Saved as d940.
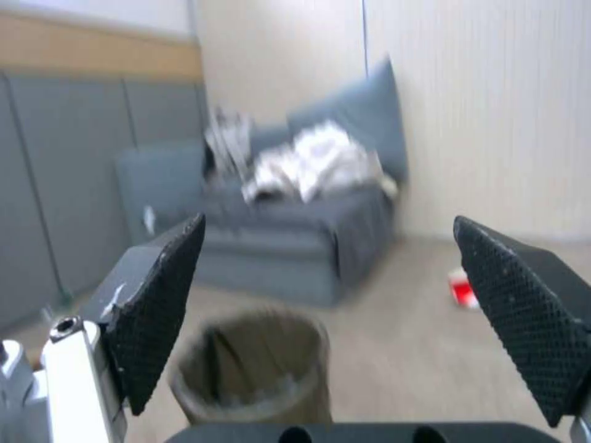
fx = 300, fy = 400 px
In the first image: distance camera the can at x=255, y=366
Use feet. 2.1
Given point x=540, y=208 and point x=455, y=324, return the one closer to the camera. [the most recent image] point x=455, y=324
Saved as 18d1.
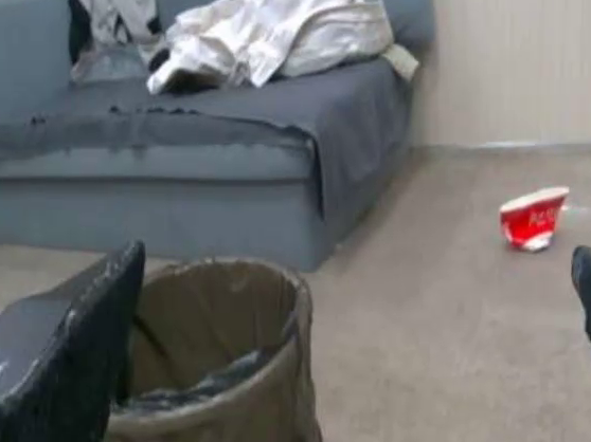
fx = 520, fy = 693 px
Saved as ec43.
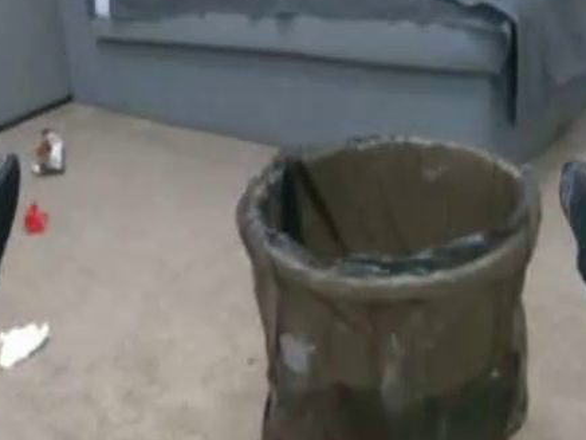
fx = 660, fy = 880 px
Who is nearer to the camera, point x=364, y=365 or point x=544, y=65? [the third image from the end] point x=364, y=365
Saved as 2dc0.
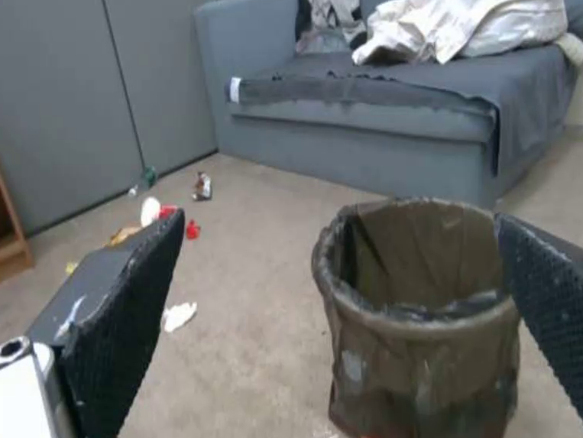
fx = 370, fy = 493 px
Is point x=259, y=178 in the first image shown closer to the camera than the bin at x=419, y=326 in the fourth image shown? no
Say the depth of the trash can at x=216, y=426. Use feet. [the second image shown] 1.3
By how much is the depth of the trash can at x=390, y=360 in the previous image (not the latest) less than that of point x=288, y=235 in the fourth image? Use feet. 2.3
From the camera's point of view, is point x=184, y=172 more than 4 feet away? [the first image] yes
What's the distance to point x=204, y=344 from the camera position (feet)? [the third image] 3.2
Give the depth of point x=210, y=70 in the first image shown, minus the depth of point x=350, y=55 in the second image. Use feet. 2.9
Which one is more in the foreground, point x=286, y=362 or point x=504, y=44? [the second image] point x=286, y=362
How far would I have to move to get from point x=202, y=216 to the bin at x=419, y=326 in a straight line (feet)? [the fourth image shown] 3.9
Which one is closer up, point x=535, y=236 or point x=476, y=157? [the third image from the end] point x=535, y=236
